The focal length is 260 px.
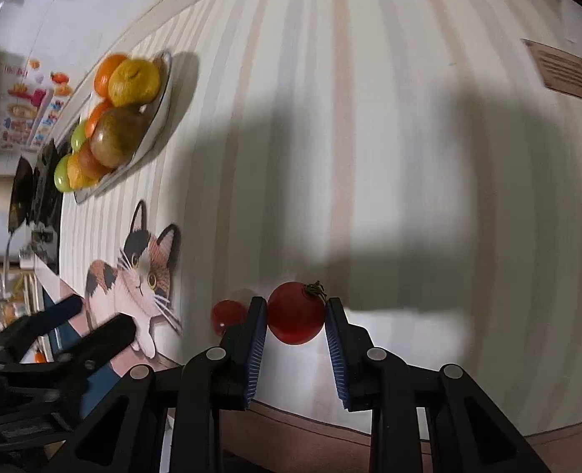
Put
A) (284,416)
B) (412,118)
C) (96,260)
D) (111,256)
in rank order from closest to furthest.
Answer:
(412,118) → (284,416) → (111,256) → (96,260)

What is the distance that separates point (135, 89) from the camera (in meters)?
0.197

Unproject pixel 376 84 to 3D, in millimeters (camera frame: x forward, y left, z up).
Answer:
(137, -54, 96)

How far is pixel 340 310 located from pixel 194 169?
0.538 ft

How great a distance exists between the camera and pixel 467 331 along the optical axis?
107 millimetres

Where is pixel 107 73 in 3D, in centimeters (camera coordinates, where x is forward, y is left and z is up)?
(20.3, 22.0, 19.5)

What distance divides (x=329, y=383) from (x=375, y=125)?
0.158m

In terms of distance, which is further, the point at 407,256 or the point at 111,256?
the point at 111,256

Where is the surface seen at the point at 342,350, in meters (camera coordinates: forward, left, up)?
(0.077, -0.017, -0.037)

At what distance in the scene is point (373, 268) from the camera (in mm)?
133

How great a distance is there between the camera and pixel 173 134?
221mm

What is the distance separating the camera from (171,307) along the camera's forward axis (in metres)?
0.204

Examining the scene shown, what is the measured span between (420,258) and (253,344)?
93mm

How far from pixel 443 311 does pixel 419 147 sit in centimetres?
9.0

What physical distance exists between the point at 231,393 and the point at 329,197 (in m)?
0.115

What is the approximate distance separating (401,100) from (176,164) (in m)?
0.190

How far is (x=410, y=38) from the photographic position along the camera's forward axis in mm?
126

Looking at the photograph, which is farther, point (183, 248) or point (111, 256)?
point (111, 256)

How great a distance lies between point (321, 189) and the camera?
150 mm

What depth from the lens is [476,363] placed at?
10.2cm

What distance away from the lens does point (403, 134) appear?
129 mm

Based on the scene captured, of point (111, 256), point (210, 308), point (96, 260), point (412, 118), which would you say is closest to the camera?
point (412, 118)

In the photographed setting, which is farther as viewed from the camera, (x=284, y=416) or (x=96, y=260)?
(x=96, y=260)
